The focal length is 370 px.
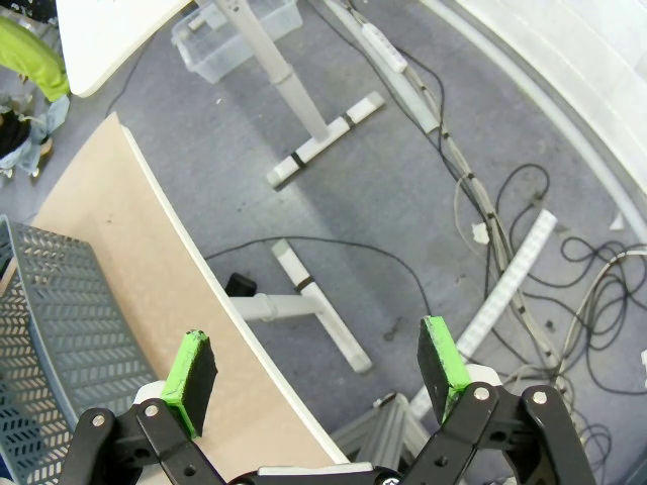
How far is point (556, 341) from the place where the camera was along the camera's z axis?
0.980 m

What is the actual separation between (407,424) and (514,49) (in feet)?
4.237

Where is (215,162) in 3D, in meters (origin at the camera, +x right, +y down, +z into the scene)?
(-0.427, -0.352, 1.386)

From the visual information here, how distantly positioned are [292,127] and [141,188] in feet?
3.356

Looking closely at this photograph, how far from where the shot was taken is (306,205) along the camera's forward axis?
4.135 feet

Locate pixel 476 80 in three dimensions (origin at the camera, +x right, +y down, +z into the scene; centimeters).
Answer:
(55.3, -61.7, 115.1)

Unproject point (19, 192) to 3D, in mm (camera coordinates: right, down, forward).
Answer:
(-2027, -391, 1823)

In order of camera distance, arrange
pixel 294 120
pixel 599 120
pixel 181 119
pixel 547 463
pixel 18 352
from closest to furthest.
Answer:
1. pixel 547 463
2. pixel 18 352
3. pixel 599 120
4. pixel 294 120
5. pixel 181 119

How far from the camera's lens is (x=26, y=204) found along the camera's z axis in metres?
1.771

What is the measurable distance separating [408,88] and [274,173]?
0.576 m

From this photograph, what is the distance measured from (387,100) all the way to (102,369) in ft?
4.024

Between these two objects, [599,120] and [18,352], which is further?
[599,120]

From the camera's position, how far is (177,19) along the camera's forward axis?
1.587 metres

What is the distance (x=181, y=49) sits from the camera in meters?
1.360

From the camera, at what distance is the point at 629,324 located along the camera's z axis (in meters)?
0.907

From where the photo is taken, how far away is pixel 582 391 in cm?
92.8

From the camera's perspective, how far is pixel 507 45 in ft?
3.514

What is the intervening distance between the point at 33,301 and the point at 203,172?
1.223m

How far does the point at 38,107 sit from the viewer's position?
6.123ft

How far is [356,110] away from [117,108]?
4.173 ft

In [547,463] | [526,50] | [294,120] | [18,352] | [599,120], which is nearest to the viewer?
[547,463]

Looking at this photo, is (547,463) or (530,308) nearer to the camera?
(547,463)

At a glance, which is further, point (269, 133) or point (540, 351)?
point (269, 133)
